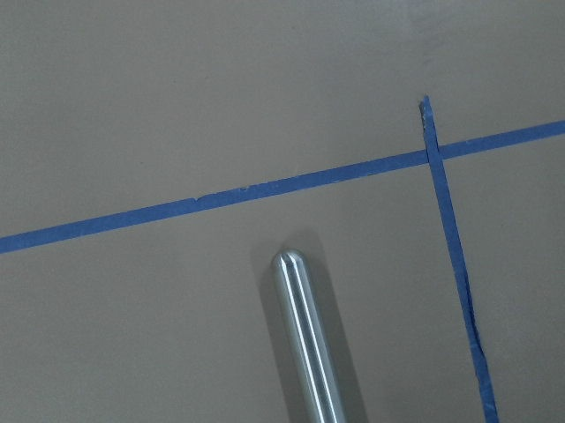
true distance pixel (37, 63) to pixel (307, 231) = 206 millimeters
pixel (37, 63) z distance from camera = 263 millimeters
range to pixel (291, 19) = 279 millimeters
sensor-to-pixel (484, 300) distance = 287 millimeters
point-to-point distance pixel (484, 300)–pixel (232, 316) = 175 millimeters
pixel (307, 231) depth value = 277 millimeters
